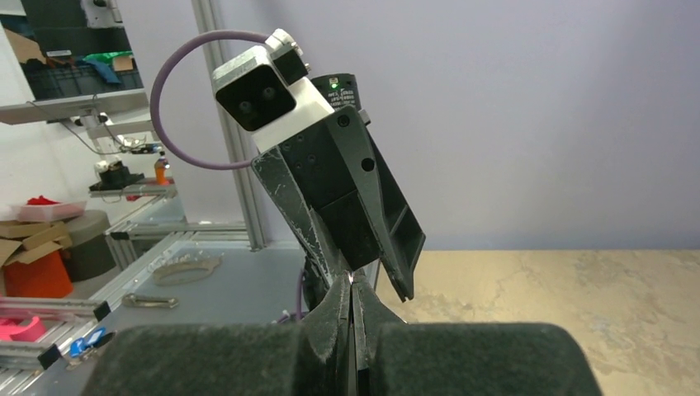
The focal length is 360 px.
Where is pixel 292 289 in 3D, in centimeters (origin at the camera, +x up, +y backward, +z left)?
(-17.0, -70.1, 12.5)

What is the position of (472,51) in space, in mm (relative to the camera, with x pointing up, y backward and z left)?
(271, -637, -207)

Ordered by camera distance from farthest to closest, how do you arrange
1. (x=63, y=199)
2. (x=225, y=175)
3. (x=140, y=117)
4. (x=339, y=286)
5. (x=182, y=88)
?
(x=63, y=199) > (x=140, y=117) > (x=225, y=175) > (x=182, y=88) > (x=339, y=286)

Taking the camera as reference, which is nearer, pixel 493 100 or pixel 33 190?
pixel 493 100

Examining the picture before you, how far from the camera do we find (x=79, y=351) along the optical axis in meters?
0.59

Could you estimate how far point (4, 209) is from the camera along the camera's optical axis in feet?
6.96

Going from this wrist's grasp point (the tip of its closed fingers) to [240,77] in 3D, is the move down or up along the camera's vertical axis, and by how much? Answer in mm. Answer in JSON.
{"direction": "up", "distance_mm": 100}

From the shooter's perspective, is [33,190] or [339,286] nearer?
[339,286]

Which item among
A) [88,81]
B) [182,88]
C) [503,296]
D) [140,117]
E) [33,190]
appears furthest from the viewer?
[88,81]

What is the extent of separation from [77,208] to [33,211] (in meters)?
0.22

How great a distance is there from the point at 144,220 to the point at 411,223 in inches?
47.19

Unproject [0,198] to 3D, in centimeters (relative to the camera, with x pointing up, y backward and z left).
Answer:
(2.7, -210.2, 211.2)

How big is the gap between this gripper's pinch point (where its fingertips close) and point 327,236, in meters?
0.07

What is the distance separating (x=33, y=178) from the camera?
7.404ft

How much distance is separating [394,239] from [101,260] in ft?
8.93

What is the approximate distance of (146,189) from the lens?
4.782ft

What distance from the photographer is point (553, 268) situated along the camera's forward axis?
68.5 cm

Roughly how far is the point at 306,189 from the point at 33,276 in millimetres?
2585

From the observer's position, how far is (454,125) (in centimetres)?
69.4

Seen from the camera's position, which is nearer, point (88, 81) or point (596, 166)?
point (596, 166)

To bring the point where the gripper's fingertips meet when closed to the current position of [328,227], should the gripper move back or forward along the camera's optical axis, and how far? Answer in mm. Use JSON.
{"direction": "forward", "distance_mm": 79}

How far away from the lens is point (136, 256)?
1.16m

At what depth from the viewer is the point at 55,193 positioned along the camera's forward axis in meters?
2.38

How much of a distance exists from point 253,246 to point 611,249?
30.92 inches

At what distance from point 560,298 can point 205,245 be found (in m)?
0.79

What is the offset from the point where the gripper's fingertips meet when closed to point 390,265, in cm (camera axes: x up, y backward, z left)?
(-0.5, -3.1, -1.9)

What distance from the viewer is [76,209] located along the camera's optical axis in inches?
90.25
